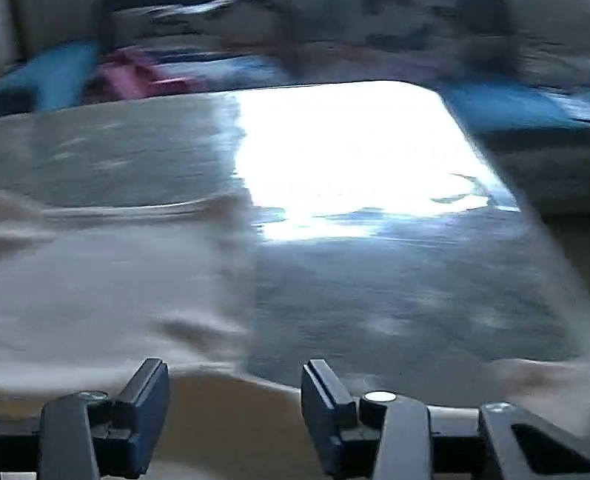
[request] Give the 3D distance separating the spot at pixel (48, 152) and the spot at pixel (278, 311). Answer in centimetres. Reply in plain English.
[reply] From the spot at pixel (48, 152) to the spot at pixel (278, 311) it is 37.8 cm.
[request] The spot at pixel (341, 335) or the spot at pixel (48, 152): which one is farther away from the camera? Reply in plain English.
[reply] Measured from the camera, the farther of the spot at pixel (341, 335) and the spot at pixel (48, 152) is the spot at pixel (48, 152).
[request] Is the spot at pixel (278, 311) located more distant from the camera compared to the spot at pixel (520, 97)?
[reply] no
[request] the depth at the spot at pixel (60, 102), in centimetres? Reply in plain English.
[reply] The camera sees the spot at pixel (60, 102) at a depth of 145.0 cm.
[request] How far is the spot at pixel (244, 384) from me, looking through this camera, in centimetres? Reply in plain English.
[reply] The estimated depth of the spot at pixel (244, 384) from the camera is 23.6 cm.
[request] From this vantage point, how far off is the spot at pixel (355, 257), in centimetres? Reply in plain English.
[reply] In this image, the depth of the spot at pixel (355, 257) is roughly 36.5 cm.
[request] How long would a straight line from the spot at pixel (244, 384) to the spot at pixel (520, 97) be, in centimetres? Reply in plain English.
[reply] The 3D distance between the spot at pixel (244, 384) and the spot at pixel (520, 97) comes to 168.5 cm.
